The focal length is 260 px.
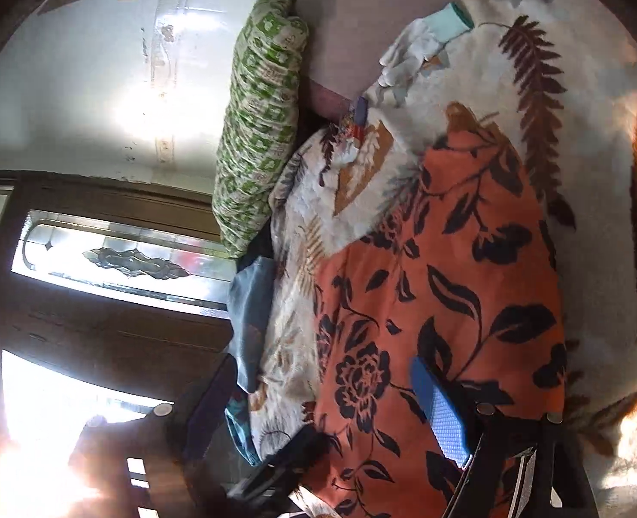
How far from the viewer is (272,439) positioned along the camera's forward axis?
1.393 ft

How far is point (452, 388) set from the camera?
0.08 meters

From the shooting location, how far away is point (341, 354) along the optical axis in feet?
0.72

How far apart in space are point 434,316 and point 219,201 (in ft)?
2.02

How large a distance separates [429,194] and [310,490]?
29.0 cm

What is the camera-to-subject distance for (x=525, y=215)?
0.10 meters

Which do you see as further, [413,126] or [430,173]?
[413,126]

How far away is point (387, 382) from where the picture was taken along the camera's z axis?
0.16 meters

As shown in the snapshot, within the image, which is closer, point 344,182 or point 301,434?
point 301,434

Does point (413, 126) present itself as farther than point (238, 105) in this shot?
No

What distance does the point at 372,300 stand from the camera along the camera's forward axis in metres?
0.20

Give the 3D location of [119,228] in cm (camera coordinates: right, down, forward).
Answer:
(-95.8, -17.2, 100.6)

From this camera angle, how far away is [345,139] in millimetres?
406

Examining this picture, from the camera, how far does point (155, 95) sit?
712mm

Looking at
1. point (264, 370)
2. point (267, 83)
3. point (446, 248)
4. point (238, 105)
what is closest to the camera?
point (446, 248)

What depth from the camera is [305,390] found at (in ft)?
1.15

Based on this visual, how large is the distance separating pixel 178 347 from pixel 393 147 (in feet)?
3.69

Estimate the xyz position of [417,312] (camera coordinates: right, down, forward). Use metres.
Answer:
(0.060, 0.032, 0.150)

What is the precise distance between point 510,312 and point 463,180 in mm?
82

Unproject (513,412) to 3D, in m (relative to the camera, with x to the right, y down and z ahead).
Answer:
(0.087, 0.065, 0.078)

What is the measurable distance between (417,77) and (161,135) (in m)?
1.08

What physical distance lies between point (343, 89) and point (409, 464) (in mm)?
523

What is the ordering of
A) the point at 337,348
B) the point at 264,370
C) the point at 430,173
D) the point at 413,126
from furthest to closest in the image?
1. the point at 264,370
2. the point at 413,126
3. the point at 337,348
4. the point at 430,173
